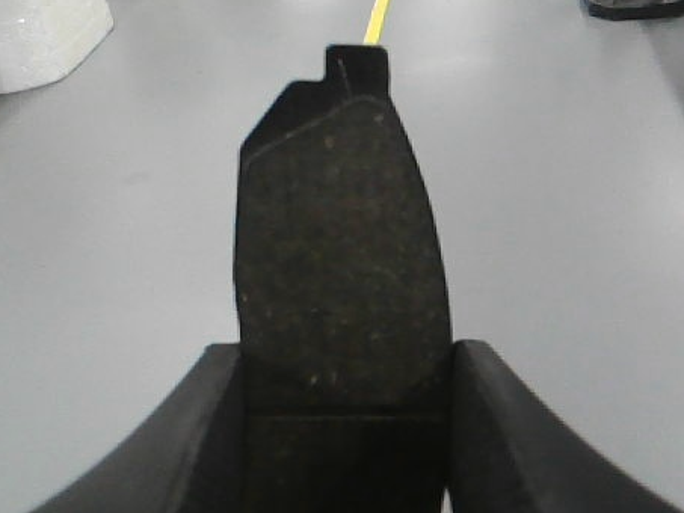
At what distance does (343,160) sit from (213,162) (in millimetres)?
2153

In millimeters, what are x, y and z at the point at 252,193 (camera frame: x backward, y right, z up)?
(-132, -16, 11)

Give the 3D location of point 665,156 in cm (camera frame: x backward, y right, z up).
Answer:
(-201.1, 87.4, 27.2)

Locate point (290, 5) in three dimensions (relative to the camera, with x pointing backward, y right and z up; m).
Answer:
(-3.289, -0.230, 1.127)

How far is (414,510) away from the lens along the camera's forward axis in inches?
5.17

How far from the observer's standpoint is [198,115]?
2.511 metres

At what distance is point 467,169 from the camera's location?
2063 millimetres

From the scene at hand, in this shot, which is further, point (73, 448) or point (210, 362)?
point (73, 448)

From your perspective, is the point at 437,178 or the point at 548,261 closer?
the point at 548,261

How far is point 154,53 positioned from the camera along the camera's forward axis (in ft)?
9.921

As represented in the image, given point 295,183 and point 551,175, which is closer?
point 295,183

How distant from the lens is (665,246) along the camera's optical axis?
1.717 metres

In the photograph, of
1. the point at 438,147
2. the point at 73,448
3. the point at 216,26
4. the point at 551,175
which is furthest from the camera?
the point at 216,26

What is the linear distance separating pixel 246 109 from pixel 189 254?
79.2cm

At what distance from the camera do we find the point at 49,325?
5.676 feet

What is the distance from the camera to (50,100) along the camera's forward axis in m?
2.766

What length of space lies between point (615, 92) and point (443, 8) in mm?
998

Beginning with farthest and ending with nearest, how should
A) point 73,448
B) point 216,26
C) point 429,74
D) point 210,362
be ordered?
point 216,26 → point 429,74 → point 73,448 → point 210,362

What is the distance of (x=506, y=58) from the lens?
2.606m

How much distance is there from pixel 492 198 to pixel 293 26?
4.987 ft

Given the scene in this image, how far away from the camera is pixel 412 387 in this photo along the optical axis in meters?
0.128

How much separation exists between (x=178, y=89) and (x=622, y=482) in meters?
2.762

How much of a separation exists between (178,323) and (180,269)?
20.0 cm
